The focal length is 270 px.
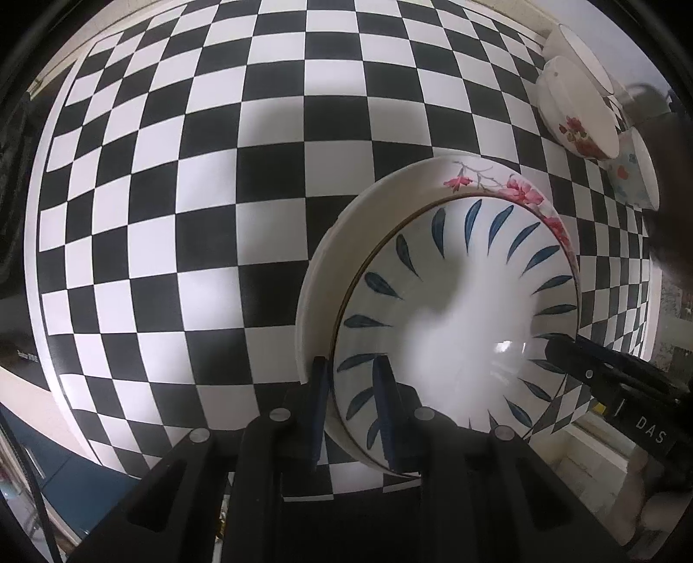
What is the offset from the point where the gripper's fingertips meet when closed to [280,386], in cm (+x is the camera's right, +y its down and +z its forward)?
(-4.5, 2.8, 3.7)

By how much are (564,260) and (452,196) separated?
10.7 centimetres

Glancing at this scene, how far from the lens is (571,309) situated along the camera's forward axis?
0.148 metres

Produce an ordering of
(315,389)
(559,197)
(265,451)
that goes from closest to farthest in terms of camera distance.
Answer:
(265,451) < (315,389) < (559,197)

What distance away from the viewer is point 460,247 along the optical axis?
0.480ft

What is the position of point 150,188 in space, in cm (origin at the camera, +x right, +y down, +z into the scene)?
(-14.0, -7.5, 13.9)

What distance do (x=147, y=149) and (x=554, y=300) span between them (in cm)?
32.8

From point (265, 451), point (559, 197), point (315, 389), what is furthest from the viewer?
point (559, 197)

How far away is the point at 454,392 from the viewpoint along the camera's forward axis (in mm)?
160

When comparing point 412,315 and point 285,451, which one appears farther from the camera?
point 412,315

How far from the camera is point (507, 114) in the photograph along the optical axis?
6.92 inches

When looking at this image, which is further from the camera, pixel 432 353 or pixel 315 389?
pixel 432 353

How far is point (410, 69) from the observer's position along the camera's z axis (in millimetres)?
159

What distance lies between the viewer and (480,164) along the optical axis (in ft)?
0.416

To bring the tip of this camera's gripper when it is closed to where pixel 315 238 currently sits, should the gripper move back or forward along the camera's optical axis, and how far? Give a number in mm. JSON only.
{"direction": "forward", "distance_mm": 31}

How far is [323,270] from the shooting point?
121mm

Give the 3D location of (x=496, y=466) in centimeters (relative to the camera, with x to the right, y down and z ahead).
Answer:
(4.2, 4.9, 5.4)

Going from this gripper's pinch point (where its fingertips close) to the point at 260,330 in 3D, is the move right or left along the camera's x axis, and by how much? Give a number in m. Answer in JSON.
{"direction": "left", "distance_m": 0.056}

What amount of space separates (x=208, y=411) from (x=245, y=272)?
10.7cm

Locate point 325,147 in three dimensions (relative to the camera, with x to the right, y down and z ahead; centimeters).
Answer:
(-1.5, -9.8, 15.7)

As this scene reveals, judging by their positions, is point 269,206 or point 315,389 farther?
point 269,206

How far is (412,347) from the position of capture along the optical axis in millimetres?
152

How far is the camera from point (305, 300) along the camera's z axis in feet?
0.394

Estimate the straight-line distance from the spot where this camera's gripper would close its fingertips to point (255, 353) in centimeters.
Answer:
6.8

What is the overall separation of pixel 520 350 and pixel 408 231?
12.7cm

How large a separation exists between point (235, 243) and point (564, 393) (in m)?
0.370

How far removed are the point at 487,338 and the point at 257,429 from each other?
0.156 metres
